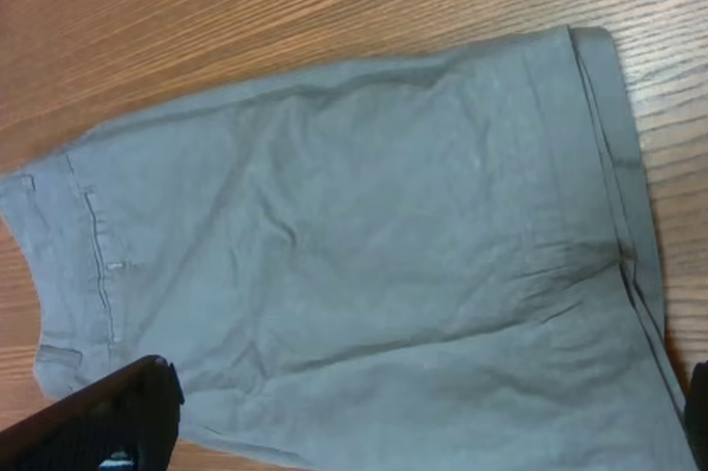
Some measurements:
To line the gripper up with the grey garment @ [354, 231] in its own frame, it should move 5 cm to the left and 11 cm down.
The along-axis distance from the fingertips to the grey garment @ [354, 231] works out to 25 cm.
